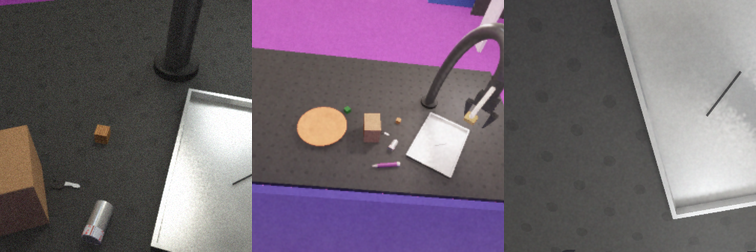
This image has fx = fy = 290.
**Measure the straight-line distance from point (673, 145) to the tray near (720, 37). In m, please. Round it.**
0.14 m

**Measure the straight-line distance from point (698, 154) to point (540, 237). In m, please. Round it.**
0.27 m

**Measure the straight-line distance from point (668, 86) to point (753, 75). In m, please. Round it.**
0.10 m

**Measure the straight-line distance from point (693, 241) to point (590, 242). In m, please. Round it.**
0.15 m

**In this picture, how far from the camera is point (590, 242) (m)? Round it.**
0.45 m

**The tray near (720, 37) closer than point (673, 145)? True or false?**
true

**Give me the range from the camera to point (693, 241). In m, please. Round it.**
0.43 m

